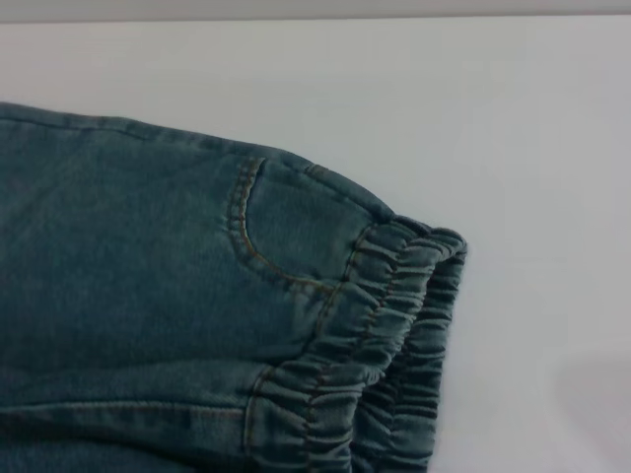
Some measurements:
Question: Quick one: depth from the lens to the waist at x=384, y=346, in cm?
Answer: 27.1 cm

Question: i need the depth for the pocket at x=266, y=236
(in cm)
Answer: 32.6 cm

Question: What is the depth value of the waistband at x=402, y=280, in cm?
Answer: 28.6 cm

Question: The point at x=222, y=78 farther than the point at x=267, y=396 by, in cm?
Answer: 16.2 cm

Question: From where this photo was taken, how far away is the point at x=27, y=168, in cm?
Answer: 38.4 cm

